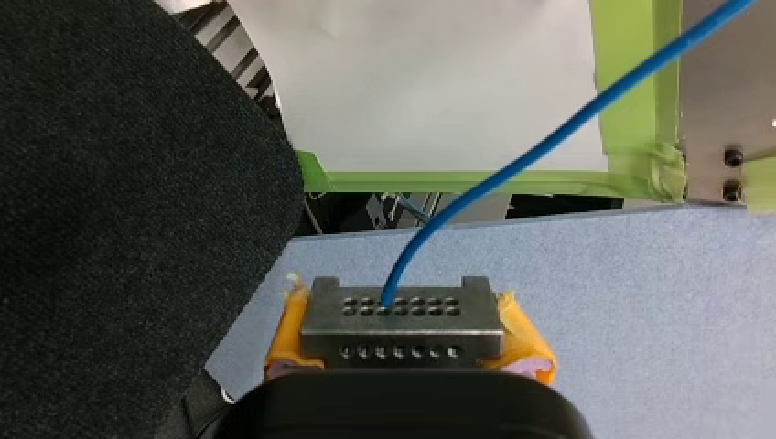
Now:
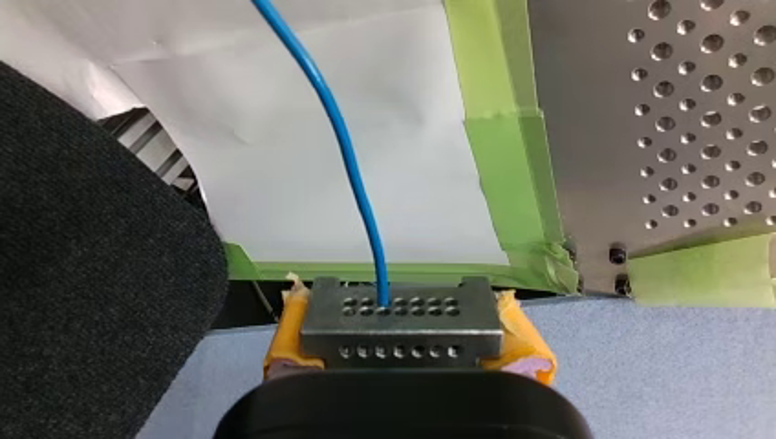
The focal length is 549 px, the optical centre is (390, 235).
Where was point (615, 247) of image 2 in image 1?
[732, 149]
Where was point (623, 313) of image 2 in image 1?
[725, 222]
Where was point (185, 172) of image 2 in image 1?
[260, 73]
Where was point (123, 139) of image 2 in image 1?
[200, 36]
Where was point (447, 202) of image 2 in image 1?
[551, 99]
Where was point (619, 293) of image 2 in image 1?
[727, 200]
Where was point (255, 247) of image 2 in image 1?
[328, 156]
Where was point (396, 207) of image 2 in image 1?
[492, 107]
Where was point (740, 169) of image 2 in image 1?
out of view
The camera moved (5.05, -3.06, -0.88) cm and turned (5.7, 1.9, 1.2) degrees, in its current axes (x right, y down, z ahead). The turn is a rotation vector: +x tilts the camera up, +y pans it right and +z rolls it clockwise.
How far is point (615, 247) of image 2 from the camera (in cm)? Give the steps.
In image 1: (732, 149)
Lens distortion: small
Corrected for the turn = (732, 149) rotated by (-5.7, -1.9, -1.2) degrees = (702, 199)
Disparity in x = 702 − 615 = 87 px
Pixels from centre = 702 − 390 = 312 px
Depth = (focal length × move right − pixels from centre × move ahead) ÷ disparity = (549 × 5.05 − 312 × (-0.88)) ÷ 87 = (2772.45 − (-274.56)) ÷ 87 = 3047.01 ÷ 87 = 35.0 cm
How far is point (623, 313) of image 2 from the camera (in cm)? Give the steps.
In image 1: (725, 222)
Lens distortion: small
Corrected for the turn = (725, 222) rotated by (-5.7, -1.9, -1.2) degrees = (701, 270)
Disparity in x = 701 − 623 = 78 px
Pixels from centre = 701 − 390 = 311 px
Depth = (focal length × move right − pixels from centre × move ahead) ÷ disparity = (549 × 5.05 − 311 × (-0.88)) ÷ 78 = (2772.45 − (-273.68)) ÷ 78 = 3046.13 ÷ 78 = 39.1 cm
